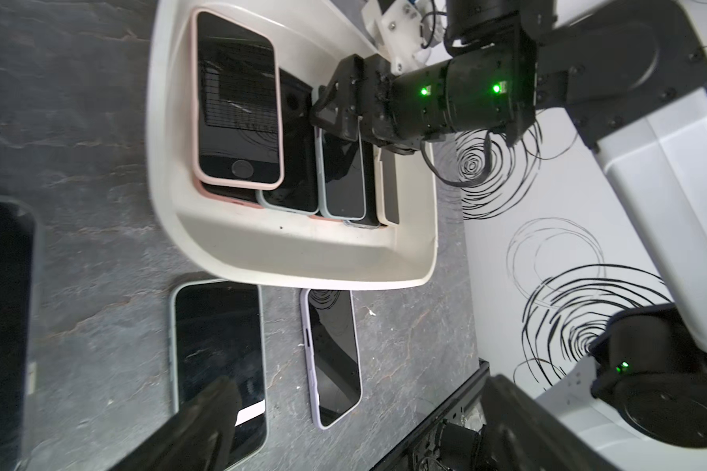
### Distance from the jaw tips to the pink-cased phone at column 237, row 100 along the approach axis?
8.2 inches

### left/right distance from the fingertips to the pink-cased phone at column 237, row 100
4.4 inches left

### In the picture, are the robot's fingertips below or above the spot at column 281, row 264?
below

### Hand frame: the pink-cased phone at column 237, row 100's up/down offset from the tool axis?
3.3 inches up

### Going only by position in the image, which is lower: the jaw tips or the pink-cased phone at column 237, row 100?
the jaw tips

